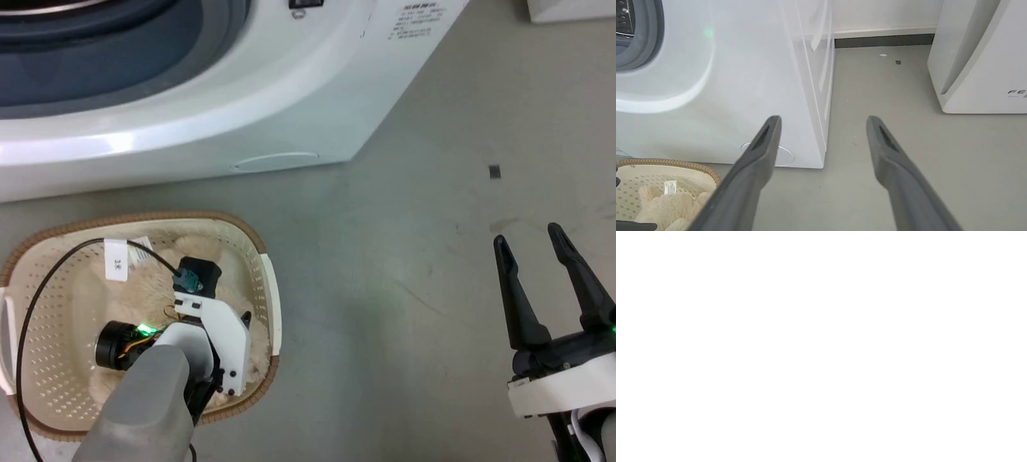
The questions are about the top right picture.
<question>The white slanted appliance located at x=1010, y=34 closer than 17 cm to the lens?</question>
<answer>no</answer>
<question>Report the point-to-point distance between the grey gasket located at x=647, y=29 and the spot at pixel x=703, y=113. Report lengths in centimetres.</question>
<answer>14.5</answer>
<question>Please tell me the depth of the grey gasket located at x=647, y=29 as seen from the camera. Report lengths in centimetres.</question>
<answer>25.7</answer>
